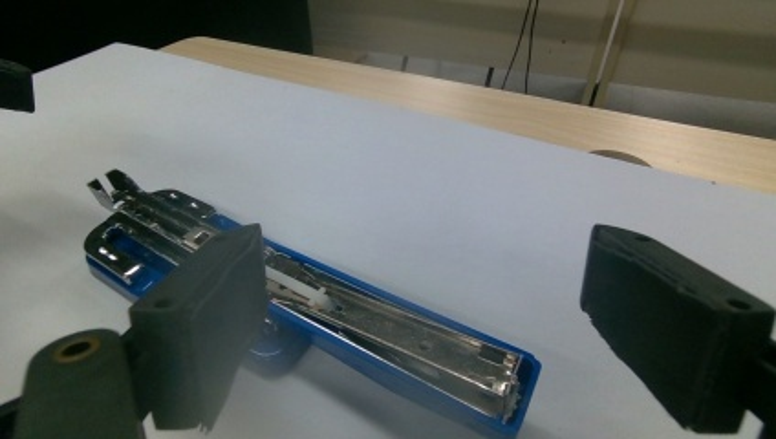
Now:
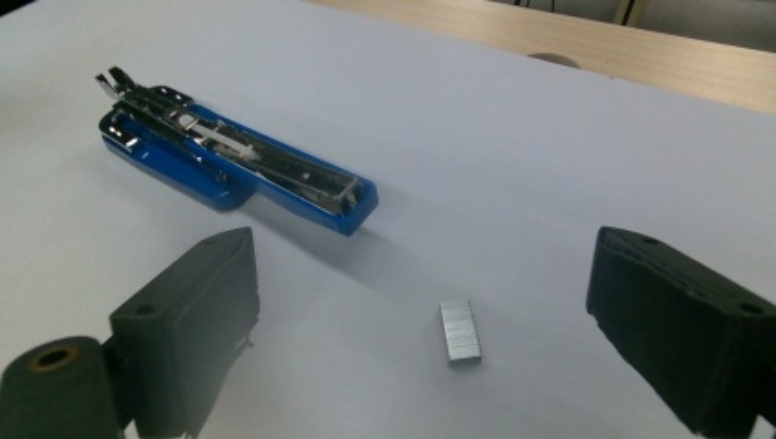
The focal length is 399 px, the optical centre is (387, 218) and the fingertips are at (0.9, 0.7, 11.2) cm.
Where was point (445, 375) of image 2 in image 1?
out of view
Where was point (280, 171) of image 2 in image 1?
[379, 332]
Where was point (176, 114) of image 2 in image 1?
[202, 235]
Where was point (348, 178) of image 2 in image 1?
[500, 353]
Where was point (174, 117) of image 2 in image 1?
[199, 240]
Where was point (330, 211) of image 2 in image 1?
[484, 409]
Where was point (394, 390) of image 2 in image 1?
out of view
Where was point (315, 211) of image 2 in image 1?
[451, 404]
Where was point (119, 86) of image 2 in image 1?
[117, 194]
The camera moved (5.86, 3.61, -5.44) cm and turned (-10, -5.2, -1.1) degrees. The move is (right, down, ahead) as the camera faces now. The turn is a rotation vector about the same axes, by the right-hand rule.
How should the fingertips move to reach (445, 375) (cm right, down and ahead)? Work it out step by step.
Match in image 1: out of view, so can't triangulate
Depth ≈ 15.4 cm
Right of the camera = (x − centre x) × depth / focal length = (445 − 387) × 15.4 / 399 = 2.2 cm
Down from the camera = (y − centre y) × depth / focal length = (375 − 218) × 15.4 / 399 = 6.1 cm
From the fingertips = (right, down, depth) − fingertips = (2.2, 6.1, 15.4) − (0.9, 0.7, 11.2) = (1.3, 5.4, 4.2) cm
Would the fingertips close on that exact spot? no
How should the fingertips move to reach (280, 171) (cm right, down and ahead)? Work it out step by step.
Match in image 1: (379, 332)
Lens distortion: small
Corrected for the turn = (379, 332) rotated by (10, 5.2, 1.1) degrees = (414, 260)
Disparity in x = 414 − 280 = 134 px
Pixels from centre = 414 − 387 = 27 px
Depth = (focal length × move right − pixels from centre × move ahead) / disparity = (399 × 5.86 − 27 × (-5.44)) / 134 = (2338.14 − (-146.88)) / 134 = 2485.02 / 134 = 18.5 cm
Right of the camera = (x − centre x) × depth / focal length = (280 − 387) × 18.5 / 399 = -5.0 cm
Down from the camera = (y − centre y) × depth / focal length = (171 − 218) × 18.5 / 399 = -2.2 cm
From the fingertips = (right, down, depth) − fingertips = (-5.0, -2.2, 18.5) − (0.9, 0.7, 11.2) = (-5.9, -2.9, 7.3) cm
Would the fingertips close on that exact spot? no
